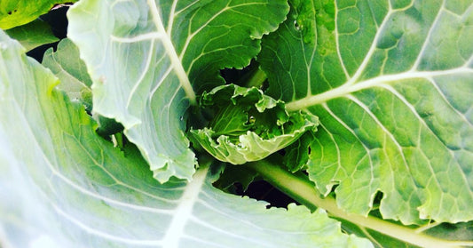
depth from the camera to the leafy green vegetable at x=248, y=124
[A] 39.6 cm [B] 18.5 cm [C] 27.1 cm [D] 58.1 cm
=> D
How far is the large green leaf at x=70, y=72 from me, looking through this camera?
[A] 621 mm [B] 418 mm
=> A
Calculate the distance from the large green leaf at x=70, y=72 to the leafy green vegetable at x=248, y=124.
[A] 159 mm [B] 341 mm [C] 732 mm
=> A
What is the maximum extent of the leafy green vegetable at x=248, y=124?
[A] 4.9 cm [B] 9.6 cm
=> B
